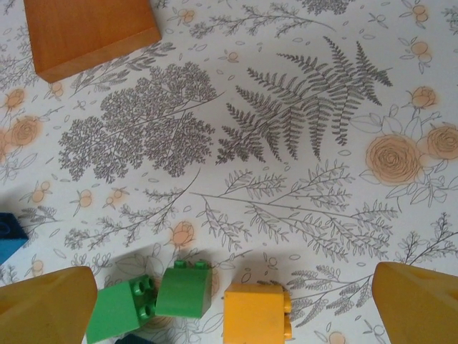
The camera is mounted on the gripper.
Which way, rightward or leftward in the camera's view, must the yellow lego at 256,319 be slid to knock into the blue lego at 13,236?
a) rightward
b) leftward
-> b
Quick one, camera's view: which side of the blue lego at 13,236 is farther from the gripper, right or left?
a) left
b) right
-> a
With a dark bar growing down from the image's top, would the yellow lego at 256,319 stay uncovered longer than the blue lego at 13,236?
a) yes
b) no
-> a
